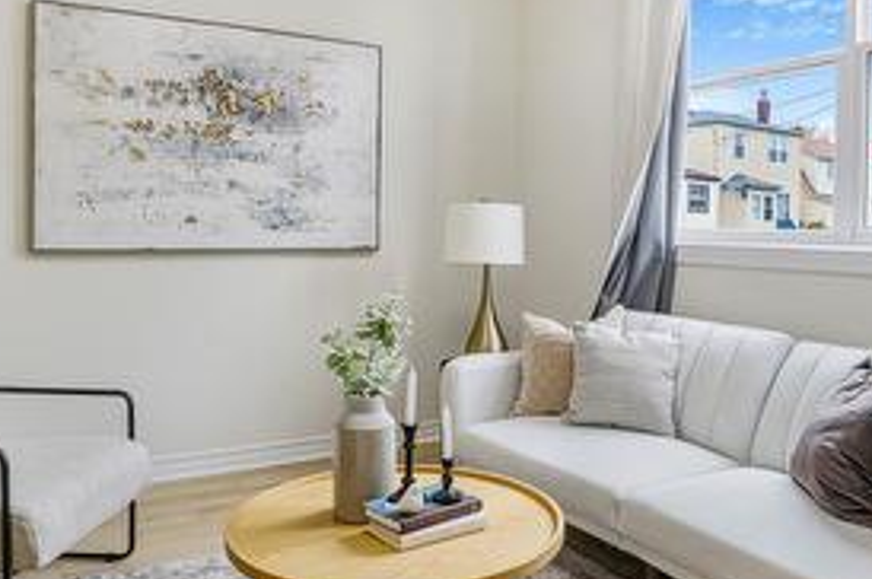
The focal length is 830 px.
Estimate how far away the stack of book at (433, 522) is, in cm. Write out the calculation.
Edges: (367, 529), (480, 499)
Physical span ≈ 28.1 cm
Span in the image = sqrt((480 - 367)^2 + (529 - 499)^2) = 117 px
Depth = focal length * physical span / span in the image = 830 * 28.1 / 117 = 199.3 cm
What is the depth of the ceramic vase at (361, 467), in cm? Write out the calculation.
Edges: (366, 396), (361, 523)
Physical span ≈ 32.2 cm
Span in the image = sqrt((366 - 361)^2 + (523 - 396)^2) = 127 px
Depth = focal length * physical span / span in the image = 830 * 32.2 / 127 = 210.4 cm
